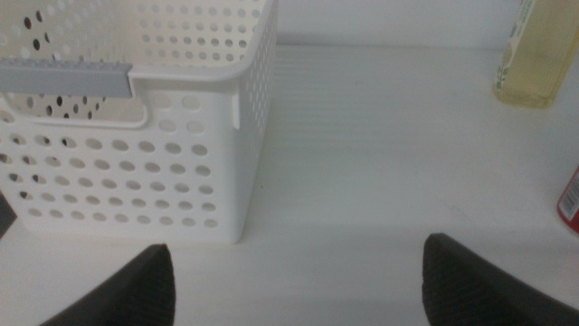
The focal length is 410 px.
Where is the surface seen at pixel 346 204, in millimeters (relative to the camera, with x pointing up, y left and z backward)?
(-33, -47, -329)

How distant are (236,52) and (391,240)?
26.8cm

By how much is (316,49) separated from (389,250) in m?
0.408

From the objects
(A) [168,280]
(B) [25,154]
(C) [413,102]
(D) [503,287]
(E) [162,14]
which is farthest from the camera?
(C) [413,102]

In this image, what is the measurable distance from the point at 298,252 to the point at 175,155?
0.110 m

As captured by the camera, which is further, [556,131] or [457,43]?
[457,43]

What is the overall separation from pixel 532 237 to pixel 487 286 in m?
0.258

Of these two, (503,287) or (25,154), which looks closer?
(503,287)

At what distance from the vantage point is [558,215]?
323mm

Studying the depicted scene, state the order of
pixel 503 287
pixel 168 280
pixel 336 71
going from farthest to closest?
pixel 336 71, pixel 168 280, pixel 503 287

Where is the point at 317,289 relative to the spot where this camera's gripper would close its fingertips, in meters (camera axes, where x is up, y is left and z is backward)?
(-0.048, -0.014, -0.139)

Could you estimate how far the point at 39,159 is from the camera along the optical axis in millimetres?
243

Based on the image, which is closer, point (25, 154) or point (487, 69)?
point (25, 154)

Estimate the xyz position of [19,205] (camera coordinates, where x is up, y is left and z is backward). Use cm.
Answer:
(-2.8, 17.9, -27.3)

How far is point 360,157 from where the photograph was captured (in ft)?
1.264

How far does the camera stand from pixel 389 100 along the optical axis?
485mm

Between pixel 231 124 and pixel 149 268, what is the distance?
131mm

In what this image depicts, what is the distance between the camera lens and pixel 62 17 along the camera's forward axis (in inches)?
13.06

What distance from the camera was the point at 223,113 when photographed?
21.6 centimetres

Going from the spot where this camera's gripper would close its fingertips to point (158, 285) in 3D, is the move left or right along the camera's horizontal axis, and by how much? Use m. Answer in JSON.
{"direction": "left", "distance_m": 0.037}

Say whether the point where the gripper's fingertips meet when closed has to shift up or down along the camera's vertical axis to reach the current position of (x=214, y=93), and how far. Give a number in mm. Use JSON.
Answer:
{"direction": "up", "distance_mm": 66}

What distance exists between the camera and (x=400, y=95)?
0.497 meters

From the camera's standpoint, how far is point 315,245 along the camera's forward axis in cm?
29.0

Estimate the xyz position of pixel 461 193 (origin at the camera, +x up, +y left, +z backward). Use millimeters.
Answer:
(-25, -144, -343)

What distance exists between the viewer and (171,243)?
28.8cm

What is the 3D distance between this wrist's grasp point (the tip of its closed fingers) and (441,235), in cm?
4.0

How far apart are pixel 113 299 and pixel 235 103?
140mm
